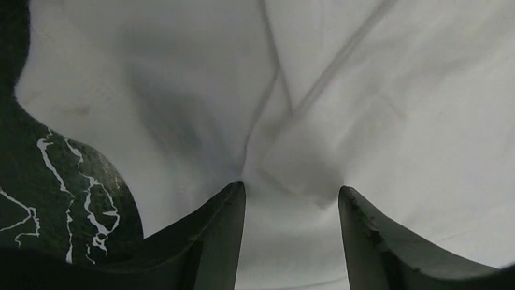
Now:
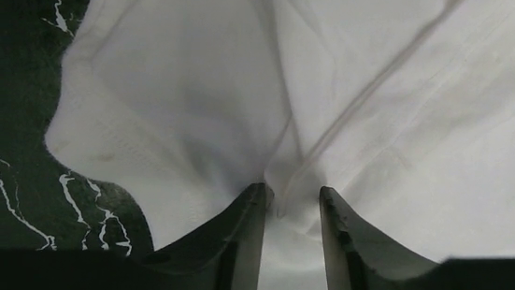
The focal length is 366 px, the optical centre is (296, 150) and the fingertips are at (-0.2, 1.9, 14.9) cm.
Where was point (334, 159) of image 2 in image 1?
[326, 111]
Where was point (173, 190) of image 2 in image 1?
[156, 151]
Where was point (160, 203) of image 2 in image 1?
[143, 167]
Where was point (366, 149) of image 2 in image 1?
[358, 98]
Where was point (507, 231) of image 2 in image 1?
[504, 185]
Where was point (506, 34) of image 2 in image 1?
out of view
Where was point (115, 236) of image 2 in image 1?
[101, 205]
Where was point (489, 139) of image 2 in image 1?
[481, 86]
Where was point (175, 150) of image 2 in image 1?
[156, 102]
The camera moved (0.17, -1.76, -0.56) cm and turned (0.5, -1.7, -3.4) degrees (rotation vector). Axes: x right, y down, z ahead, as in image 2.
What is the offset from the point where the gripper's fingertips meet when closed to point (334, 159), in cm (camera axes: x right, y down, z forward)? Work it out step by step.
Match in image 1: (326, 111)
Lens distortion: small
Without the rotation = (326, 111) rotated by (-0.5, 1.7, 3.4) degrees = (339, 116)
Parallax in y = 116 − 159 = -43 px
Pixels from centre = 116 − 150 = -34 px
Depth = (focal length × move down − pixels from centre × move ahead) ÷ parallax = (366 × (-1.76) − (-34) × (-0.56)) ÷ (-43) = (-644.16 − 19.04) ÷ (-43) = -663.2 ÷ (-43) = 15.4 cm
Right of the camera = (x − centre x) × depth ÷ focal length = (334 − 296) × 15.4 ÷ 366 = 1.6 cm
Down from the camera = (y − centre y) × depth ÷ focal length = (159 − 150) × 15.4 ÷ 366 = 0.4 cm
From the fingertips = (right, down, depth) − fingertips = (1.6, 0.4, 15.4) − (-0.2, 1.9, 14.9) = (1.8, -1.5, 0.5) cm
Would the fingertips close on that exact spot? maybe
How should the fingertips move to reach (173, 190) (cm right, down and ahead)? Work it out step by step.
Match in image 1: (156, 151)
Lens distortion: small
Without the rotation = (156, 151) rotated by (-0.5, 1.7, 3.4) degrees = (168, 146)
Parallax in y = 146 − 190 = -44 px
Pixels from centre = 146 − 150 = -4 px
Depth = (focal length × move down − pixels from centre × move ahead) ÷ parallax = (366 × (-1.76) − (-4) × (-0.56)) ÷ (-44) = (-644.16 − 2.24) ÷ (-44) = -646.4 ÷ (-44) = 14.7 cm
Right of the camera = (x − centre x) × depth ÷ focal length = (173 − 296) × 14.7 ÷ 366 = -4.9 cm
Down from the camera = (y − centre y) × depth ÷ focal length = (190 − 150) × 14.7 ÷ 366 = 1.6 cm
From the fingertips = (right, down, depth) − fingertips = (-4.9, 1.6, 14.7) − (-0.2, 1.9, 14.9) = (-4.7, -0.3, -0.2) cm
Would the fingertips close on that exact spot? maybe
